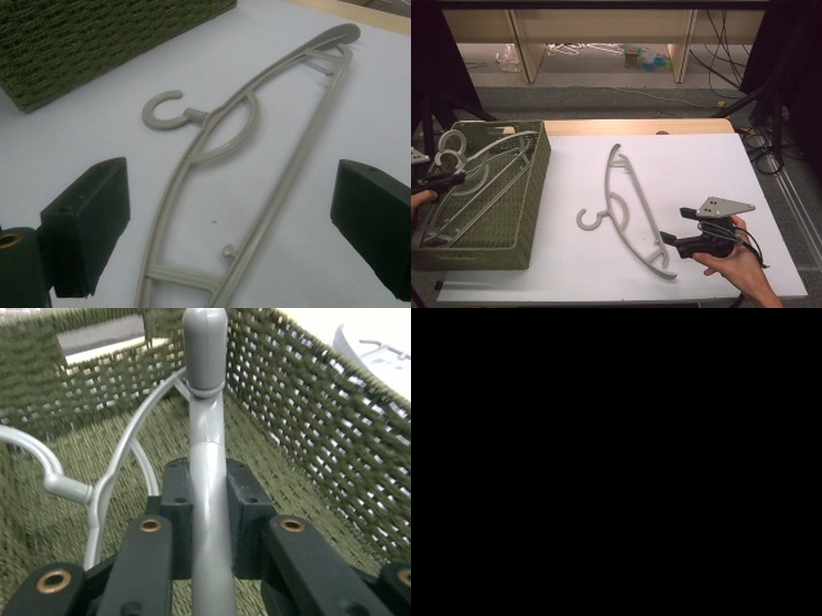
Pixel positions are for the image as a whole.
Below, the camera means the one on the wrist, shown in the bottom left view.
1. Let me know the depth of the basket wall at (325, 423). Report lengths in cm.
23.5 centimeters.
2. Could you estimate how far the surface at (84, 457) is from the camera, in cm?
27.0 centimeters.
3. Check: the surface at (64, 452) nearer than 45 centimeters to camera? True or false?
True.
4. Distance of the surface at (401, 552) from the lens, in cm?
21.9 centimeters.
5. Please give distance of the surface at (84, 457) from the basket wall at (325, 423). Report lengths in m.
0.223 meters.
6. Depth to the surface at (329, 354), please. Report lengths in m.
0.209 meters.
